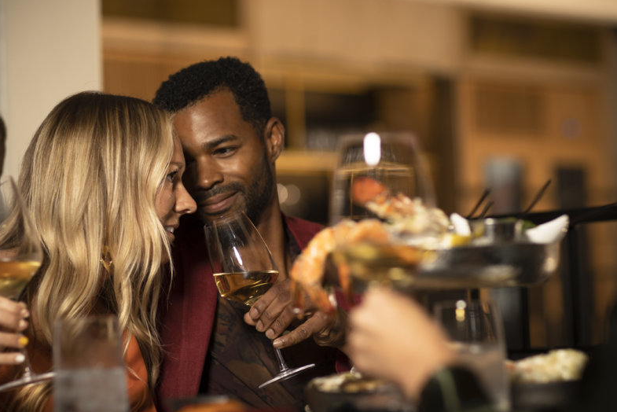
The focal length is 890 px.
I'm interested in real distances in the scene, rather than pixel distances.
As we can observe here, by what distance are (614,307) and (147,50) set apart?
4.87 metres

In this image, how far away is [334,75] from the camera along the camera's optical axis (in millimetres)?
6466

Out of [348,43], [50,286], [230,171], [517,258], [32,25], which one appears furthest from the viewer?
[348,43]

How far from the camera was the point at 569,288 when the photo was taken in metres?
2.03

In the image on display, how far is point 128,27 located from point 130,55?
17 centimetres

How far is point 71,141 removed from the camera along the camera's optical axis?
5.22 feet

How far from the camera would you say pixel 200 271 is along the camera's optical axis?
213 centimetres

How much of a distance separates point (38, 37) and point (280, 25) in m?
3.32

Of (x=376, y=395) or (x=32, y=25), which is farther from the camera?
(x=32, y=25)

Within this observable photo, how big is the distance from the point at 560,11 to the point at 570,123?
4.05ft

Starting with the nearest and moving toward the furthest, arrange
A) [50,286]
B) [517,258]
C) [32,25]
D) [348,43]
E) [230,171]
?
[517,258] → [50,286] → [230,171] → [32,25] → [348,43]

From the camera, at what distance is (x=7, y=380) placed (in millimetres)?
1427

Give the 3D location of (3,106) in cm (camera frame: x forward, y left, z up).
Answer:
(267, 93, 30)

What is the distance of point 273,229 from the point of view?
7.67 ft

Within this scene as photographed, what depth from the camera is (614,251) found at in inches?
305

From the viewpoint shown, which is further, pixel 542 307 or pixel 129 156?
pixel 542 307

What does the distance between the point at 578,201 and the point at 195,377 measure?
20.0ft

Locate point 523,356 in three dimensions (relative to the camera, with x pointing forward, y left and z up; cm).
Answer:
(154, -37, -26)

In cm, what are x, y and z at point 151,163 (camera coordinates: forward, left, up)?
(163, 29, 8)

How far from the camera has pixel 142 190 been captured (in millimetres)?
1617

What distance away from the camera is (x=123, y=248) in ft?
5.25

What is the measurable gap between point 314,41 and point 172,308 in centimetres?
432
